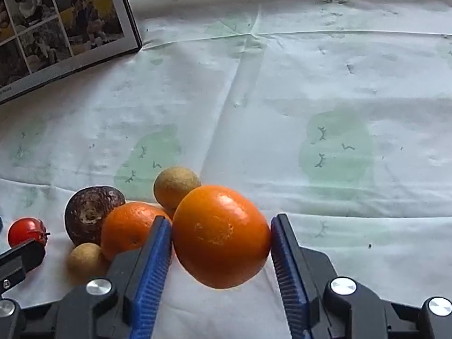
width across the orange at (222,237) (cm) ... 3.9
the orange at (222,237) range from camera (cm) ... 11.1
measured distance the orange at (222,237) to the dark fruit at (88,208) (cm) ... 10.4
